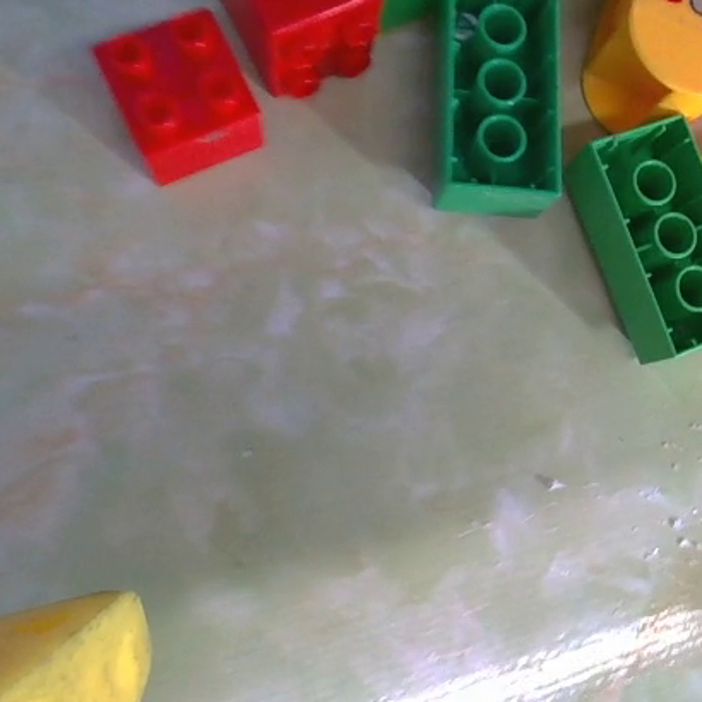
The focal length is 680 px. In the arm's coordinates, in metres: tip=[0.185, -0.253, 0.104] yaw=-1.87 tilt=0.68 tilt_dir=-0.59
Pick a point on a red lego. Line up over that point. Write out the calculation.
Red lego: at (178, 86)
Going straight down, the gripper lands at: (362, 530)
Gap right in the picture ~ -0.050 m
Gap up in the picture ~ 0.109 m
Picture right, in the arm's axes = (cos(yaw), sin(yaw)) = (cos(-1.87), sin(-1.87)) = (-0.295, -0.956)
Picture up, in the arm's axes = (-sin(yaw), cos(yaw)) = (0.956, -0.295)
Move = gap right * picture right + gap up * picture up = -0.050 * (-0.295, -0.956) + 0.109 * (0.956, -0.295) = (0.119, 0.016) m
New position = tip + move = (0.185, -0.253) + (0.119, 0.016) = (0.304, -0.237) m
Length of the move = sqrt(0.119**2 + 0.016**2) = 0.120 m
Lined up to begin with (within 0.02 m)? 0.120 >= 0.02, so no
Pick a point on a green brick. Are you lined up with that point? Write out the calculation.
Green brick: at (639, 187)
Going straight down, the gripper lands at: (362, 530)
Gap right in the picture ~ 0.078 m
Gap up in the picture ~ 0.099 m
Picture right, in the arm's axes = (cos(yaw), sin(yaw)) = (cos(-1.87), sin(-1.87)) = (-0.295, -0.956)
Picture up, in the arm's axes = (-sin(yaw), cos(yaw)) = (0.956, -0.295)
Move = gap right * picture right + gap up * picture up = 0.078 * (-0.295, -0.956) + 0.099 * (0.956, -0.295) = (0.072, -0.104) m
New position = tip + move = (0.185, -0.253) + (0.072, -0.104) = (0.257, -0.357) m
Length of the move = sqrt(0.072**2 + (-0.104)**2) = 0.126 m
Lined up (within 0.02 m)? 0.126 >= 0.02, so no
